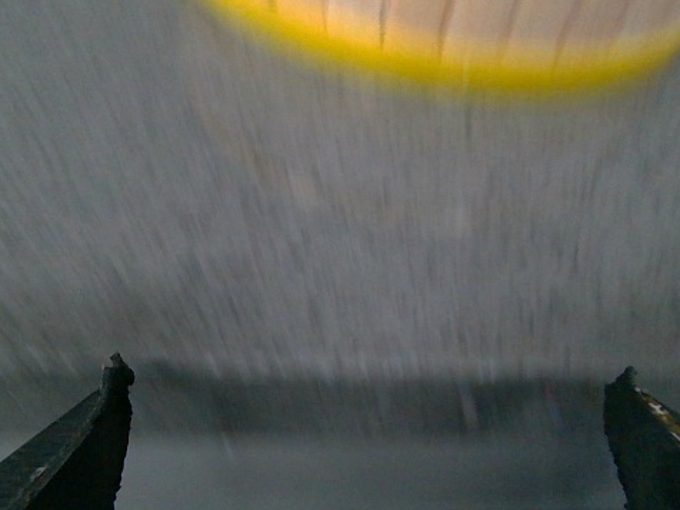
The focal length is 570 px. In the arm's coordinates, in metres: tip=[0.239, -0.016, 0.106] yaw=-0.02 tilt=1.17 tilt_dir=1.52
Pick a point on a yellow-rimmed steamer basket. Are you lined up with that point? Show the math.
Yellow-rimmed steamer basket: at (480, 9)
Going straight down, the gripper lands at: (357, 408)
Gap right in the picture ≈ 0.034 m
Gap up in the picture ≈ 0.107 m
Picture right, in the arm's axes = (cos(yaw), sin(yaw)) = (cos(-0.02), sin(-0.02)) = (1.000, -0.020)
Picture up, in the arm's axes = (-sin(yaw), cos(yaw)) = (0.020, 1.000)
Move = gap right * picture right + gap up * picture up = 0.034 * (1.000, -0.020) + 0.107 * (0.020, 1.000) = (0.036, 0.106) m
Goal = tip + move = (0.239, -0.016) + (0.036, 0.106) = (0.275, 0.090) m
Distance to move = sqrt(0.036^2 + 0.106^2) = 0.112 m
Lined up (within 0.02 m)? 0.112 >= 0.02, so no
